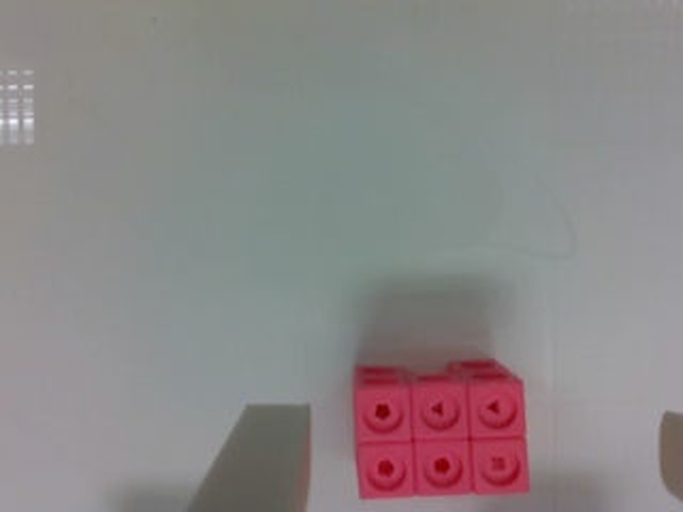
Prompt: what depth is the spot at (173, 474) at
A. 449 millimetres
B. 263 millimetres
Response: B

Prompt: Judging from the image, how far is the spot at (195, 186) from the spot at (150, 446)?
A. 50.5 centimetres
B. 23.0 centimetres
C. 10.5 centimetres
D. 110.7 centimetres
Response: C

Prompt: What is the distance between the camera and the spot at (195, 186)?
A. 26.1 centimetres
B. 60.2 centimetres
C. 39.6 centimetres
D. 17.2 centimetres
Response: A

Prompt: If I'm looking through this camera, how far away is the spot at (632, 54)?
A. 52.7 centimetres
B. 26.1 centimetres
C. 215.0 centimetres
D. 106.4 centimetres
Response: B

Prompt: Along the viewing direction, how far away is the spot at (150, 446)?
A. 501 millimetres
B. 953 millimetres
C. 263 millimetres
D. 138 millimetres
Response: C

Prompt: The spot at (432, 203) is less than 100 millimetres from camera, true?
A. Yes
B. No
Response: B

